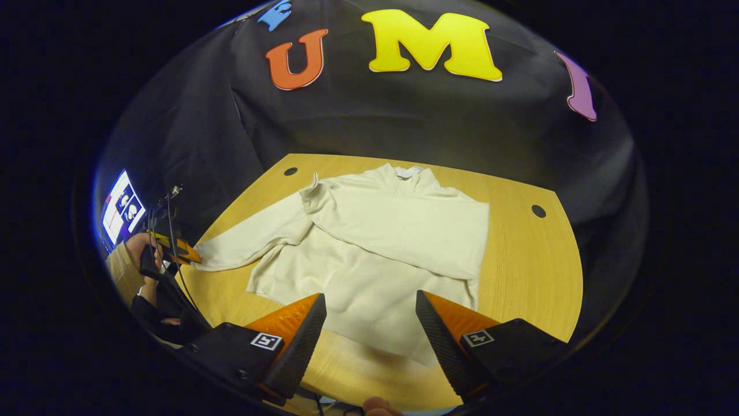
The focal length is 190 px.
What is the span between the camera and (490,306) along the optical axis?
24.3cm

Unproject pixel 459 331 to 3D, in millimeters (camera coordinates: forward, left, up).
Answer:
(75, -50, -77)

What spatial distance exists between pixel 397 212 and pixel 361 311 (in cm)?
25.9

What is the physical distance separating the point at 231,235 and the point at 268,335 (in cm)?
50.8

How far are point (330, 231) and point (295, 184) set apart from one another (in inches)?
11.01

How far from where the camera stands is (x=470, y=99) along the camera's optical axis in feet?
1.156

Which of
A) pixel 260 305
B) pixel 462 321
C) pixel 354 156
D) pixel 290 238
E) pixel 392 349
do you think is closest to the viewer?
pixel 462 321

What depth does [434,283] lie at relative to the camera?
29.2 cm

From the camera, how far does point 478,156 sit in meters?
0.485

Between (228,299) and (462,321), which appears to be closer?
(462,321)

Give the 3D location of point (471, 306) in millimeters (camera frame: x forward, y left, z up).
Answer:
(249, -176, -186)

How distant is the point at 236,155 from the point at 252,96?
356 mm

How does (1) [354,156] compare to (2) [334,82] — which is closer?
(2) [334,82]

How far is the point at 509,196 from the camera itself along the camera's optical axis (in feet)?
1.442

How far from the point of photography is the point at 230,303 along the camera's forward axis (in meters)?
0.278

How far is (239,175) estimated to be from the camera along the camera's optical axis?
78.7cm

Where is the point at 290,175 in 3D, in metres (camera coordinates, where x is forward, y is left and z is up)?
(0.615, 0.292, 0.154)

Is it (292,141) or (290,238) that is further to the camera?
(292,141)

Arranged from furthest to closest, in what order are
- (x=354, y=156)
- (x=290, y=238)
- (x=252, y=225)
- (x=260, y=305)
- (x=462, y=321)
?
1. (x=354, y=156)
2. (x=252, y=225)
3. (x=290, y=238)
4. (x=260, y=305)
5. (x=462, y=321)

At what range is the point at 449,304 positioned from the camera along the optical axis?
0.114 meters

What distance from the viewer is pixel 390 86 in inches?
16.08

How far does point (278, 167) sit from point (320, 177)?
24.6 centimetres

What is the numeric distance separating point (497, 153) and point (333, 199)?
1.698 ft
